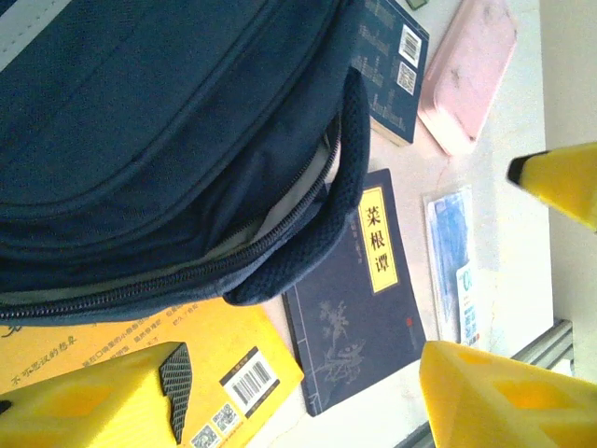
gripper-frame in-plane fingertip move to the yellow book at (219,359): left: 6 cm and down: 12 cm
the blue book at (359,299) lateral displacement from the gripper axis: right: 5 cm
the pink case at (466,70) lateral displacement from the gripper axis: right: 17 cm
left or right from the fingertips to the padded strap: right
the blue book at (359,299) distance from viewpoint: 32 cm
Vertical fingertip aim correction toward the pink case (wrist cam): up
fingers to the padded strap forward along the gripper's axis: 12 cm
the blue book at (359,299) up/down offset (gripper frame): down: 13 cm
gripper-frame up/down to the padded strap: up: 1 cm
